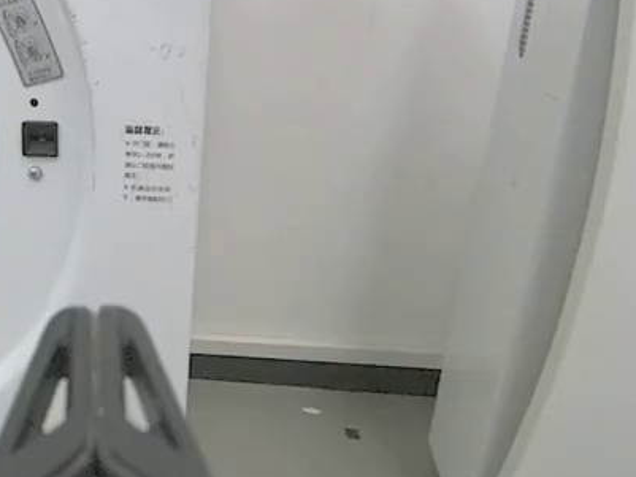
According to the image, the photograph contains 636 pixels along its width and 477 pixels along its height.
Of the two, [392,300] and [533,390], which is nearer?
[533,390]

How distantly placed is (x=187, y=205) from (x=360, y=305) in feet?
2.08

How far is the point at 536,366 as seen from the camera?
772 millimetres

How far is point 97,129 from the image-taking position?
43.6cm

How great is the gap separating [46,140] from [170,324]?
0.454 ft

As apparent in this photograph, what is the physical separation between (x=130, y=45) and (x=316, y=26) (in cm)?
54.1

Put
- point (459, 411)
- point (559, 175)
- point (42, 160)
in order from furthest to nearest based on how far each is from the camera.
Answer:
point (459, 411) > point (559, 175) > point (42, 160)

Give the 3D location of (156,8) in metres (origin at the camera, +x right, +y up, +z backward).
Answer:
(-0.084, 0.123, -0.417)

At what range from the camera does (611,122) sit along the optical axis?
649 mm

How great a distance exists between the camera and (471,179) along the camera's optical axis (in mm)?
1024

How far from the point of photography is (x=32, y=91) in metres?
0.44

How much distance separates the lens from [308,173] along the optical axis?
1.00m

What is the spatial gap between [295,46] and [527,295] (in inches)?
15.34

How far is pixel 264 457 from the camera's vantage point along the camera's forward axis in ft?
3.18

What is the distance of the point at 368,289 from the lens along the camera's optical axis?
106.4 centimetres

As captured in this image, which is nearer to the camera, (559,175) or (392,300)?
(559,175)

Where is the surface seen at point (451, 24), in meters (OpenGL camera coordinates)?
(0.139, 0.236, -0.955)

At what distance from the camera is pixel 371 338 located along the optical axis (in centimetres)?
109.2

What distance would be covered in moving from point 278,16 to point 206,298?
36.7 centimetres

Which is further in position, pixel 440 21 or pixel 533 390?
pixel 440 21

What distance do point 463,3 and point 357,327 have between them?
1.347 feet

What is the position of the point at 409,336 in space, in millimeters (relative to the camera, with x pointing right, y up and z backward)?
(115, -130, -1097)

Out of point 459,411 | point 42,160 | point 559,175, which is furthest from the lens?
point 459,411
